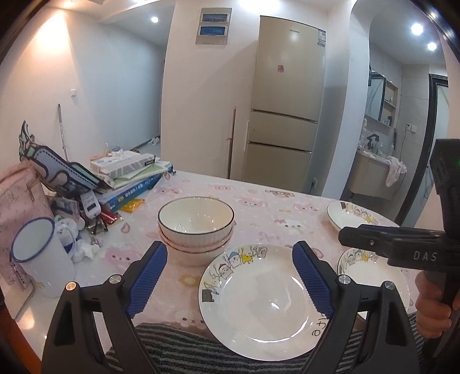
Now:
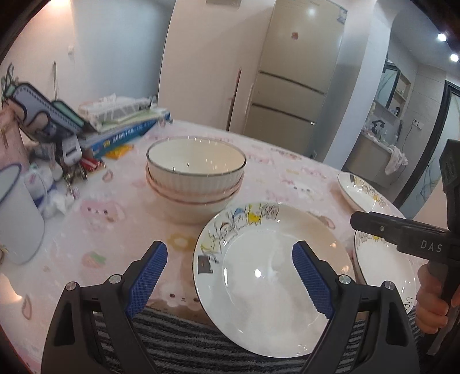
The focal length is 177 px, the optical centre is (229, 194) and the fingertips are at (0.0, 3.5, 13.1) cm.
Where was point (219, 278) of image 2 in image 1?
[220, 305]
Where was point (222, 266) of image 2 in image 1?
[221, 297]
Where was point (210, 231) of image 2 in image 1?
[210, 271]
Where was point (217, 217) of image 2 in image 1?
[216, 260]
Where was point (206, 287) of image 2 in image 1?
[209, 312]
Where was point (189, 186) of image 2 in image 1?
[192, 241]
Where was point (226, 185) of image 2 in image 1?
[219, 238]
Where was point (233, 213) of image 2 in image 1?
[229, 256]
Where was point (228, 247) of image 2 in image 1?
[226, 282]
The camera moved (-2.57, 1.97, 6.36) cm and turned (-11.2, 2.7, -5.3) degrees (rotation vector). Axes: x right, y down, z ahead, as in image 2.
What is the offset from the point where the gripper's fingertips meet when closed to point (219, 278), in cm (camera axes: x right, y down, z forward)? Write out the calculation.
Same point in image 1: (220, 305)
Lens distortion: too large to triangulate
Estimated depth ≈ 17.0 cm
Right of the camera ≈ -1.0 cm
Down from the camera ≈ 8.8 cm
From the fingertips = (right, down, depth) − fingertips = (-1.0, 8.8, 17.0) − (0.0, 3.5, 13.1) = (-1.0, 5.3, 3.9) cm
Is that point where the fingertips would close? no
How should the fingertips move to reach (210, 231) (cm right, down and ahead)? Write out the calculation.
Same point in image 1: (210, 271)
Lens distortion: too large to triangulate
Estimated depth ≈ 19.2 cm
Right of the camera ≈ -2.2 cm
Down from the camera ≈ 4.1 cm
From the fingertips = (right, down, depth) − fingertips = (-2.2, 4.1, 19.2) − (0.0, 3.5, 13.1) = (-2.2, 0.6, 6.1) cm
Is that point where the fingertips would close? no
